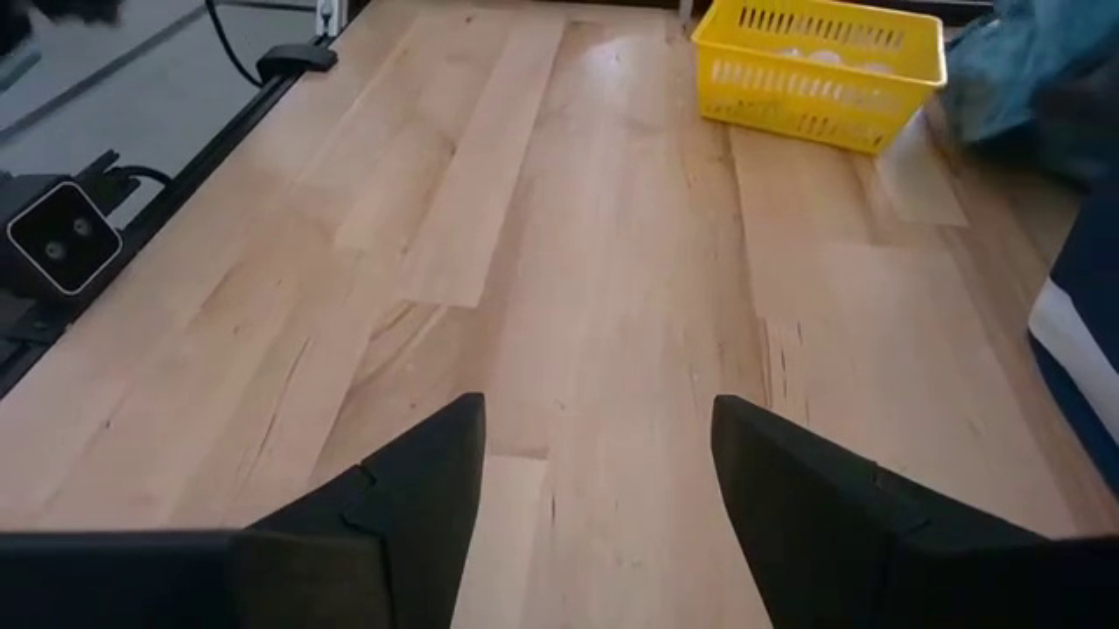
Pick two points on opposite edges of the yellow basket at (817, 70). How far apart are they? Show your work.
Physical size ≈ 14.4 cm
Edges: (695, 52), (934, 90)
Size in the image = sqrt((934 - 695)^2 + (90 - 52)^2) = 242 px
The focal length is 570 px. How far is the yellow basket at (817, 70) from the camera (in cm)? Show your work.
Distance = focal length * physical size / size in the image = 570 * 14.4 / 242 = 33.9 cm
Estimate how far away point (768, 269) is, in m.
0.304
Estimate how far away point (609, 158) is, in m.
0.373
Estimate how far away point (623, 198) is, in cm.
34.5
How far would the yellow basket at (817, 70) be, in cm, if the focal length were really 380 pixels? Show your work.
Distance = focal length * physical size / size in the image = 380 * 14.4 / 242 = 22.6 cm
